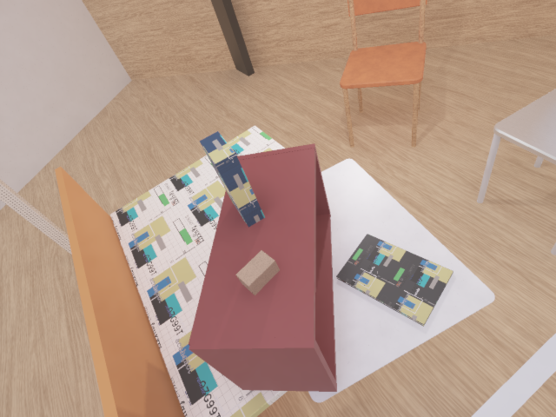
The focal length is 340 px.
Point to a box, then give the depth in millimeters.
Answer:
[233,177], 586 millimeters

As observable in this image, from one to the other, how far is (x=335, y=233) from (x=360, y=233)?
6.8 cm

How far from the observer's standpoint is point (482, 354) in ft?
4.156

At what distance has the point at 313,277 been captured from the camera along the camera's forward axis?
1.858 feet

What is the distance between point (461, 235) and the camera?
1.602m

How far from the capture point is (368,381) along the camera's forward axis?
4.284 ft

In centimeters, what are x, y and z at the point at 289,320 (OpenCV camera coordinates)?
(1.8, 17.6, 52.8)

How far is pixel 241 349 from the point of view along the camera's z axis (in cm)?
52.2

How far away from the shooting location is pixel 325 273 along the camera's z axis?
0.844 metres

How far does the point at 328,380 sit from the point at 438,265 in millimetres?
376

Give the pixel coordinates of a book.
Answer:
(395, 278)

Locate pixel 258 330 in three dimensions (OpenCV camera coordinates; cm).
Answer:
(-3.1, 19.3, 53.1)

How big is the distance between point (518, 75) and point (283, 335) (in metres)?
2.607

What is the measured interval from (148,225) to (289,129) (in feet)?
5.270

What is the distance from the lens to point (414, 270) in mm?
794

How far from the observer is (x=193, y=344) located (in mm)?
544

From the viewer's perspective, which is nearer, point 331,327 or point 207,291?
point 207,291

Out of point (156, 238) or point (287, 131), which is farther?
point (287, 131)

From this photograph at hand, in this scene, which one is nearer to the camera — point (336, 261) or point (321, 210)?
point (336, 261)
